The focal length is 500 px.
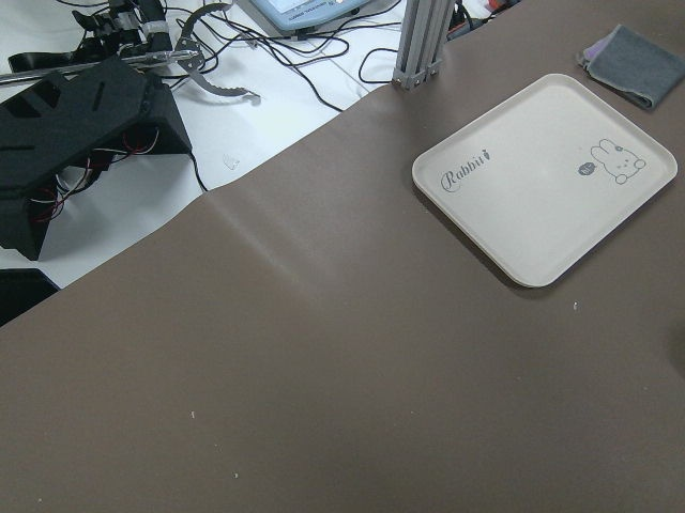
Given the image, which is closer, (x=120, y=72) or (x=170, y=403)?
(x=170, y=403)

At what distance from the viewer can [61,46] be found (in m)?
0.840

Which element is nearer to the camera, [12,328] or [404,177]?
[12,328]

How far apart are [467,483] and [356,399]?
12.8cm

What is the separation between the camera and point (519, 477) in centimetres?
47.2

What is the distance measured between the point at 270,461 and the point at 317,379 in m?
0.088

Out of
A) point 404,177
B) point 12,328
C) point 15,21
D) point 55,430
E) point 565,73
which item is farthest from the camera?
point 15,21

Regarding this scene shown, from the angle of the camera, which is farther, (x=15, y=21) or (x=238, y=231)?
(x=15, y=21)

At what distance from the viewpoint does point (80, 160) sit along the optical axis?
2.364ft

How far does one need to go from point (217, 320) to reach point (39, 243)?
12.26 inches

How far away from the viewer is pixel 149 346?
51.2 centimetres

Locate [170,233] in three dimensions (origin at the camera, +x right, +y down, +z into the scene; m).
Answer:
(-0.198, -0.030, 0.573)

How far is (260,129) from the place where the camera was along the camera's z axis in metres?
0.786

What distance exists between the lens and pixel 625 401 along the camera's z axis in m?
0.510

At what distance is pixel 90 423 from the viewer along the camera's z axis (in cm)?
47.5

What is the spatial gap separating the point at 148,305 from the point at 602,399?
0.484 metres

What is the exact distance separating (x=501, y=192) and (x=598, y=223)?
0.400 feet

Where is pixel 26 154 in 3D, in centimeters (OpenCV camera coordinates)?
(-37.5, -12.5, 58.8)

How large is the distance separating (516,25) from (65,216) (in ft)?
2.390

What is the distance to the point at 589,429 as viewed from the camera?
49.6cm

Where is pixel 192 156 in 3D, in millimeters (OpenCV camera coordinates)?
(-228, -156, 754)

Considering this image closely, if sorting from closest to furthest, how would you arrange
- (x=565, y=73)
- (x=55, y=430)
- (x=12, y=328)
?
(x=55, y=430)
(x=12, y=328)
(x=565, y=73)

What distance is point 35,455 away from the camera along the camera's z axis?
46.0 centimetres
